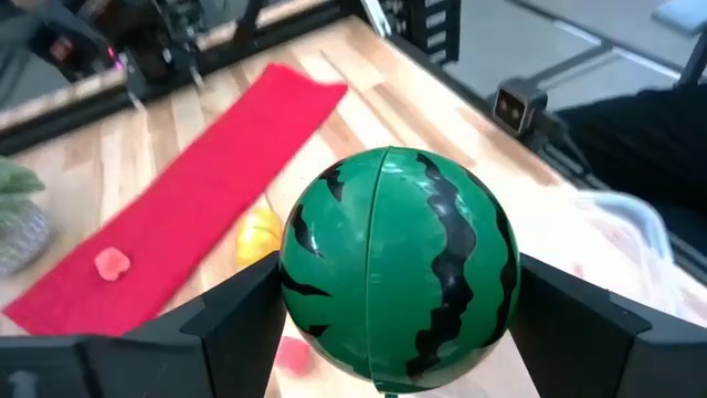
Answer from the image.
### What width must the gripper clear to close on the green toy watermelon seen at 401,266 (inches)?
About 2.2 in.

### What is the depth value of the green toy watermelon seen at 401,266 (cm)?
About 7.1 cm.

